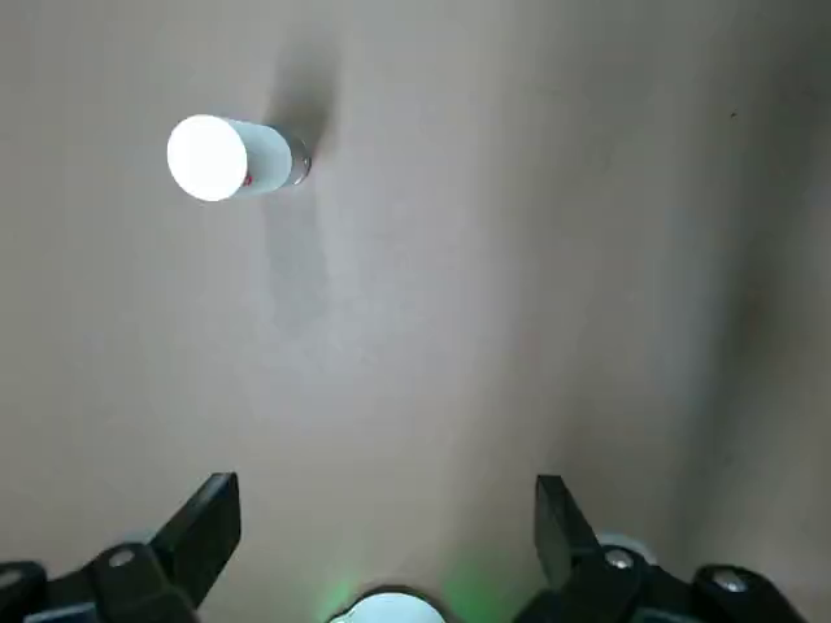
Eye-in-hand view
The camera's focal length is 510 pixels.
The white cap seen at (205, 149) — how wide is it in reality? 5.9 centimeters
